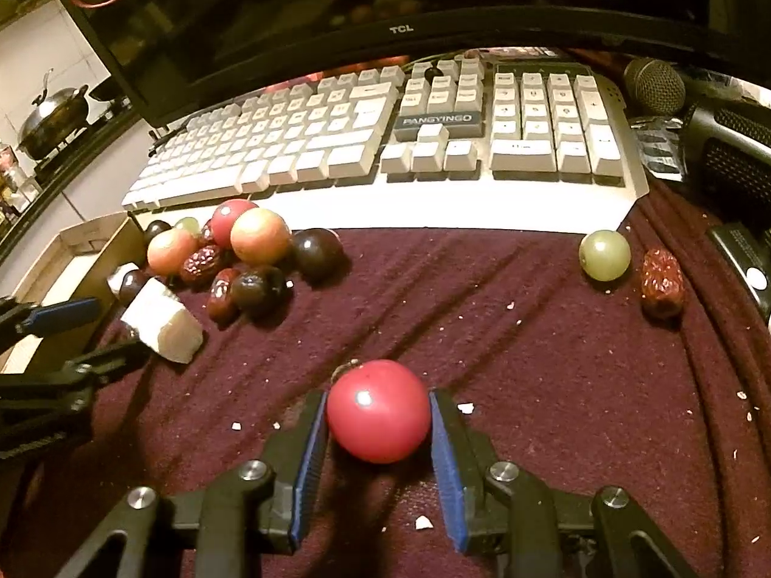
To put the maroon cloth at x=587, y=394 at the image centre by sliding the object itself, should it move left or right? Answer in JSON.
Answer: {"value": "left"}
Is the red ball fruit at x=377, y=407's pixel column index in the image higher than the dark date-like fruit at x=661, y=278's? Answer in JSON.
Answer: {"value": "no"}
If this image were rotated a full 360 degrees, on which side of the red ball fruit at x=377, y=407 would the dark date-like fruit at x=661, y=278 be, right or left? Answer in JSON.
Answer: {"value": "right"}
